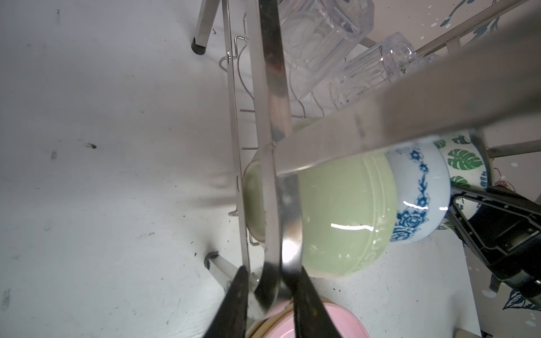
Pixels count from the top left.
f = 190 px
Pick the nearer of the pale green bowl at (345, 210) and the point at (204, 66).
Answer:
pale green bowl at (345, 210)
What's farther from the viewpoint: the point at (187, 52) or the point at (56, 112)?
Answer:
point at (187, 52)
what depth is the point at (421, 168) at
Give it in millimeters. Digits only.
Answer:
152
